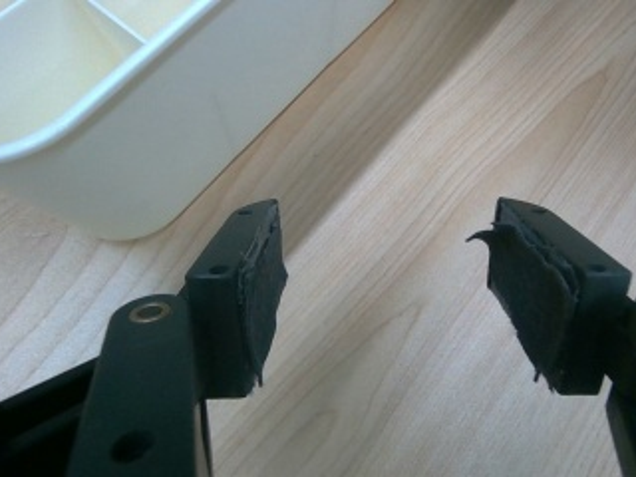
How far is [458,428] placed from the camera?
0.14 metres

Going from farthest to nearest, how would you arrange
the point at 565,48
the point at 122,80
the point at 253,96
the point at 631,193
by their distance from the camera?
the point at 565,48 → the point at 631,193 → the point at 253,96 → the point at 122,80

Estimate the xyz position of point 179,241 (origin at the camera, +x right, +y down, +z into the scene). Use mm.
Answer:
(-51, 1, 167)

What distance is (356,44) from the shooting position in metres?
0.19

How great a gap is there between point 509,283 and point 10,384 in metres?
0.16

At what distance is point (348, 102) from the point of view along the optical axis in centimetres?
18.4

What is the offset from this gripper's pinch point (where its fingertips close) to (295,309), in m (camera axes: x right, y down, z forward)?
(-0.028, 0.024, 0.048)

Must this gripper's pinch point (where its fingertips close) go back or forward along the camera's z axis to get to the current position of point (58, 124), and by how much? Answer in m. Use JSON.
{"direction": "back", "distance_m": 0.018}

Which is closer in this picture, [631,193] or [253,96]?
[253,96]

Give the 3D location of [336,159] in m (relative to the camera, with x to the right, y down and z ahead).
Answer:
(0.008, -0.032, 0.176)

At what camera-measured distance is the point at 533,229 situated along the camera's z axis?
0.267 ft

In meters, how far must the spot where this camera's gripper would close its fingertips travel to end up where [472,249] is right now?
0.07

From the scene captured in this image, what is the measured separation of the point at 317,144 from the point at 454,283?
78mm

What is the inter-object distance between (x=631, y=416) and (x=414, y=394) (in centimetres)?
9.4

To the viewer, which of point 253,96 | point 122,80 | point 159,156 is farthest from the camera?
point 253,96

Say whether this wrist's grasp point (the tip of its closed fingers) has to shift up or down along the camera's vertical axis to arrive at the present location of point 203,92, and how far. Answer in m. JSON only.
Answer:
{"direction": "up", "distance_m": 0.043}

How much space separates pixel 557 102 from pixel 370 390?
148 mm

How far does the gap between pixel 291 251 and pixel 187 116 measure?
6.1cm

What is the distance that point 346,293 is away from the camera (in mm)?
160

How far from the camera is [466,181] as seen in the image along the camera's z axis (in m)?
0.17

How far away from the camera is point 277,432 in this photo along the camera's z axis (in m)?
0.15

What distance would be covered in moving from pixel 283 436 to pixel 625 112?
7.76 inches

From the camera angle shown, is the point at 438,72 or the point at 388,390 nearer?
the point at 388,390

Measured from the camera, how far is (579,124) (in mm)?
180

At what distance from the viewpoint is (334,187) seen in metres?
0.17

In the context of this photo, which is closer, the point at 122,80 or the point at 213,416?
the point at 122,80

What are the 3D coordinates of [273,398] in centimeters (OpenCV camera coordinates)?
(-1.5, 5.5, 15.0)
